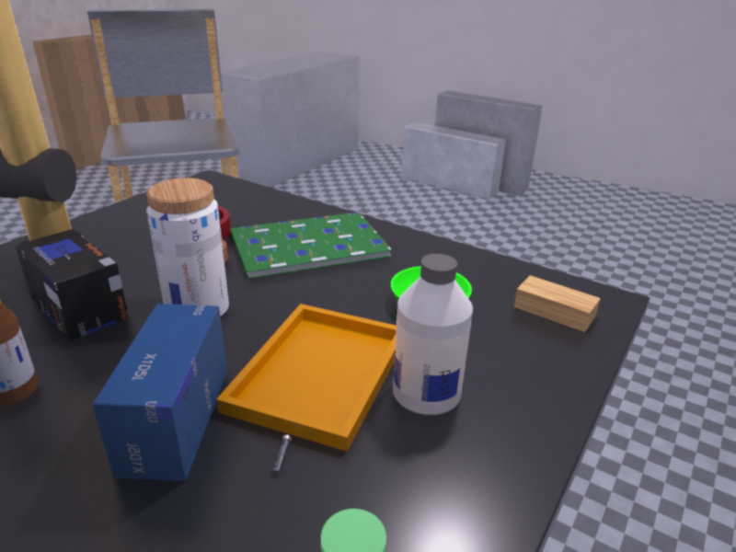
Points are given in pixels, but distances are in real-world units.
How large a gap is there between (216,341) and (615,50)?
2852 mm

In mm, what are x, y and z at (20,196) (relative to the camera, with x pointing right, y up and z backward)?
(-401, 92, -666)

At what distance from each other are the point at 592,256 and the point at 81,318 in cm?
209.5

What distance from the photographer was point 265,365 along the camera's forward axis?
1.871 ft

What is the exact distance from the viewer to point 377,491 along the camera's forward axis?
0.446m

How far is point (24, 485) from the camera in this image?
443 millimetres

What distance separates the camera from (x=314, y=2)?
335.4cm

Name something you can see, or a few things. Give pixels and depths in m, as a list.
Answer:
- book [306, 244]: 0.787 m

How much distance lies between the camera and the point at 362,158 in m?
3.300

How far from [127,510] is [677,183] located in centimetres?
309.5

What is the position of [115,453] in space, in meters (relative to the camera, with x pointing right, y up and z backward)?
(-0.191, -0.134, -0.436)

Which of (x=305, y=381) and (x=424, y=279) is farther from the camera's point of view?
(x=305, y=381)

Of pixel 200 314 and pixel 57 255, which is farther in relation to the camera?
pixel 57 255

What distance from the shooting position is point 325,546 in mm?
260

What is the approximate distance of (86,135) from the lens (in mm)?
3017

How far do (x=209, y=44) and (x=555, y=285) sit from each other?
185.0cm

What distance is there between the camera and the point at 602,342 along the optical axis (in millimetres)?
622

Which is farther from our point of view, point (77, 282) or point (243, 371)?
point (77, 282)
